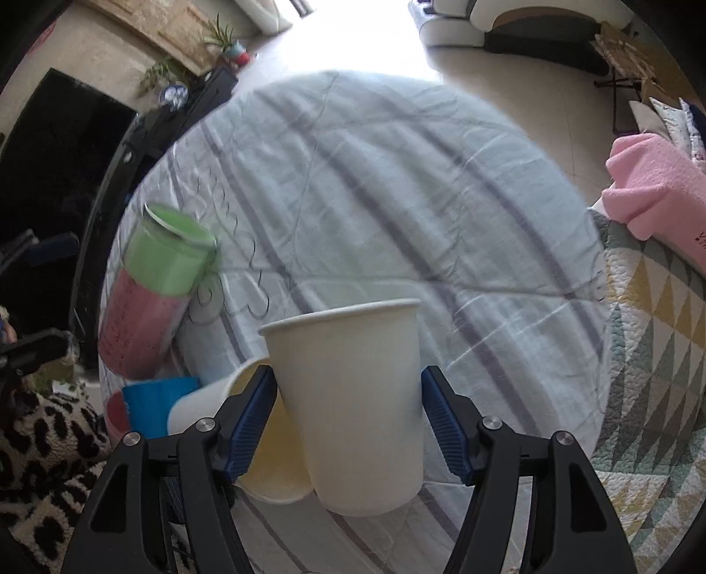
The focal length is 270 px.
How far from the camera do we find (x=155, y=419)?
137mm

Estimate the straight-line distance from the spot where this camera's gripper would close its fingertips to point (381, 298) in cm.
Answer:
4.5

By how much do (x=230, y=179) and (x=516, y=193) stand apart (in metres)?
0.209

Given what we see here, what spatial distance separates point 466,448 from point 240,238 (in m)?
0.184

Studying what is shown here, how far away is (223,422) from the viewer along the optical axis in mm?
75

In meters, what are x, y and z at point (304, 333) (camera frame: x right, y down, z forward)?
(-0.014, 0.010, 0.088)

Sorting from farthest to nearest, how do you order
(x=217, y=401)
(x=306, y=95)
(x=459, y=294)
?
(x=306, y=95) → (x=459, y=294) → (x=217, y=401)

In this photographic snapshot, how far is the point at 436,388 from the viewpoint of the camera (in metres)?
0.094

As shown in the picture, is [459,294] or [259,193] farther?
[259,193]

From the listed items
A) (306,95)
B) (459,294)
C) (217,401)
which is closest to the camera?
(217,401)

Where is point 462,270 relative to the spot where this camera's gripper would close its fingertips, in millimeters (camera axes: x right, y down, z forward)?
(57, -53, 1)

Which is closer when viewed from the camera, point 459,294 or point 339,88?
point 459,294

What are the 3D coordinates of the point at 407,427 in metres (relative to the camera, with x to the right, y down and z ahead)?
(0.023, 0.048, 0.095)

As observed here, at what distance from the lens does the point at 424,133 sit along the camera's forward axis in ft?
0.467

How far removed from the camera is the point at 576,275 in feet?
0.353

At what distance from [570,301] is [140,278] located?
0.257 meters

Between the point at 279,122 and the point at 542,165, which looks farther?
the point at 279,122

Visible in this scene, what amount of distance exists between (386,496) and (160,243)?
7.25 inches

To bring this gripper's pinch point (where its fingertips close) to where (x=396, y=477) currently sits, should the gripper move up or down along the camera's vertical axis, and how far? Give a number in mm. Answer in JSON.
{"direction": "down", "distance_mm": 34}

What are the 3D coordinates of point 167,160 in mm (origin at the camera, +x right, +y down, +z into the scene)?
(-221, -173, 246)

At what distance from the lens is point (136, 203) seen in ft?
0.857

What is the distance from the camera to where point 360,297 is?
0.148 metres

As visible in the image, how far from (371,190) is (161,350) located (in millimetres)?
195

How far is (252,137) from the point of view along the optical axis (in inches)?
7.60

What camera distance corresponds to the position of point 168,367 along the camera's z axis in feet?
0.665

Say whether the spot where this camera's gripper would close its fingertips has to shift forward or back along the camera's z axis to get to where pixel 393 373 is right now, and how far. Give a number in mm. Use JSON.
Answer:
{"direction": "back", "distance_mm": 39}

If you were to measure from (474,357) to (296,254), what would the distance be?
118mm
